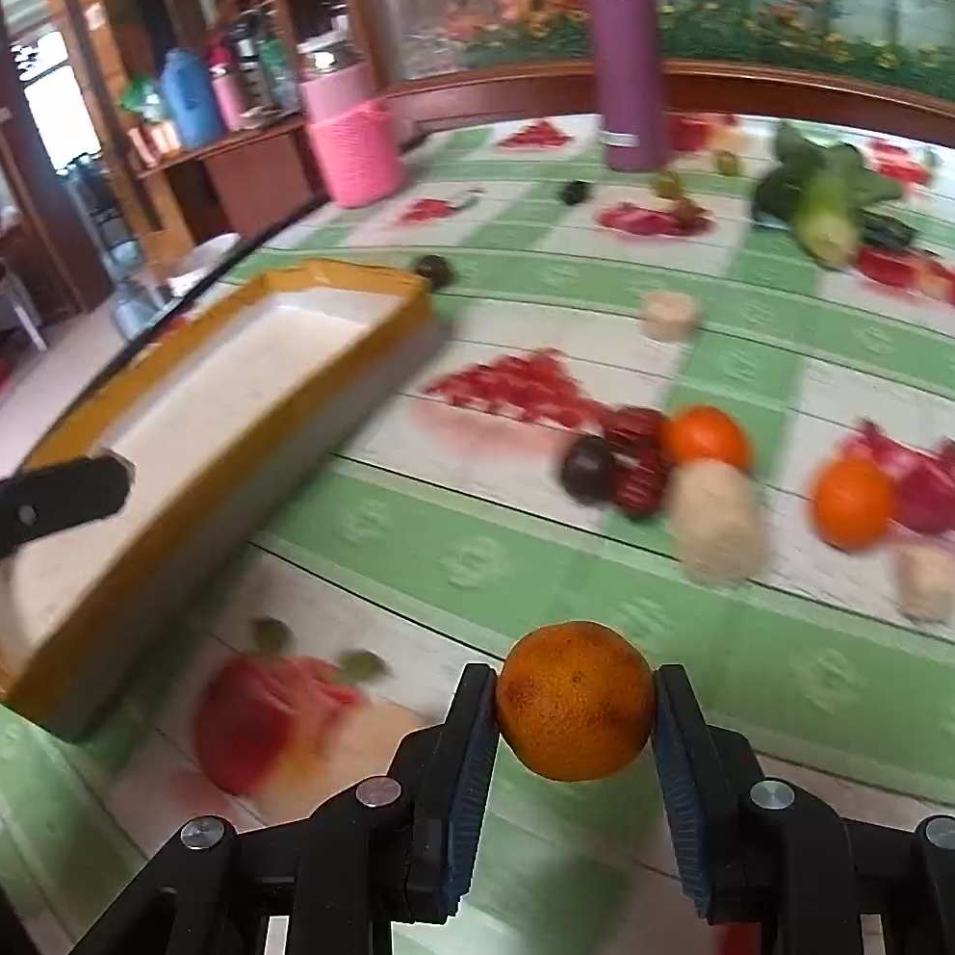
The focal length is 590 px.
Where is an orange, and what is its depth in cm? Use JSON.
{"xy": [577, 700], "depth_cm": 10.5}
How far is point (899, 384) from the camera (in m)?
0.260
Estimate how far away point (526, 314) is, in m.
0.324
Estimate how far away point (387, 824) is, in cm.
6.9
